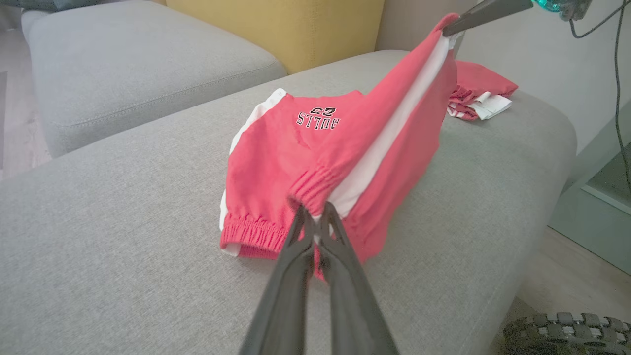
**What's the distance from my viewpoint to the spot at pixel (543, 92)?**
0.727 meters.

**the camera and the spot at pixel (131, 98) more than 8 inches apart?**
Yes.

